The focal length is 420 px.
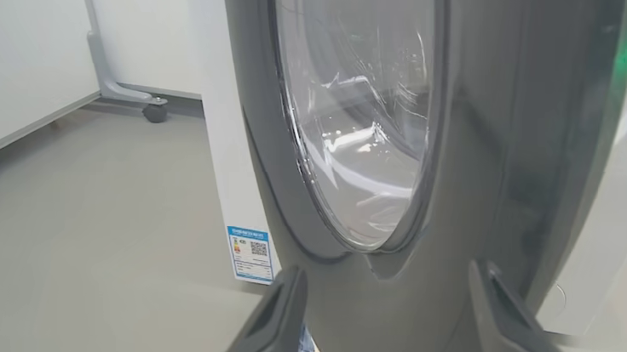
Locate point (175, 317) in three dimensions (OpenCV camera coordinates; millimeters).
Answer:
(-214, 222, 669)

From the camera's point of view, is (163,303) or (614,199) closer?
(614,199)

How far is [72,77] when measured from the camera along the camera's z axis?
119.7 centimetres

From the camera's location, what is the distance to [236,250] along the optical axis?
2.218ft

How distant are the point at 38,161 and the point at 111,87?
0.301m

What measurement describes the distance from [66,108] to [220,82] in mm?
829

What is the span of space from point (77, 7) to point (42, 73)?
200mm

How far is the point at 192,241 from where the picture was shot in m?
0.831

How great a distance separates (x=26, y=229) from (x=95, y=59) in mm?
575

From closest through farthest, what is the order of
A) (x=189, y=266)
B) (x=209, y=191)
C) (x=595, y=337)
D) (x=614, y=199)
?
(x=614, y=199), (x=595, y=337), (x=189, y=266), (x=209, y=191)

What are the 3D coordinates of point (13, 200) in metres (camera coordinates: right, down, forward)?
(-0.616, 0.054, 0.949)

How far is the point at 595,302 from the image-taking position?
0.535 metres

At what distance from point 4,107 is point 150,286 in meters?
0.602

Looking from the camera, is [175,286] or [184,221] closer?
[175,286]

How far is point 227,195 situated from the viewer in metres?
0.628

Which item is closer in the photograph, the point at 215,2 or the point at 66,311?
the point at 215,2

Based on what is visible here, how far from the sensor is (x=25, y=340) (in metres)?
0.636

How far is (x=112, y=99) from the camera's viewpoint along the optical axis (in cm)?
131.0

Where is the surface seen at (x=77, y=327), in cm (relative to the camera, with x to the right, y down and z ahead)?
(-35.1, 22.9, 65.5)

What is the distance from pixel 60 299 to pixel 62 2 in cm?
77.5

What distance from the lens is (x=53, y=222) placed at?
0.883 metres

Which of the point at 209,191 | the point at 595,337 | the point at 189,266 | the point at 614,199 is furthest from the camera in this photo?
the point at 209,191

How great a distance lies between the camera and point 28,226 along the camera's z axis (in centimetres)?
87.2
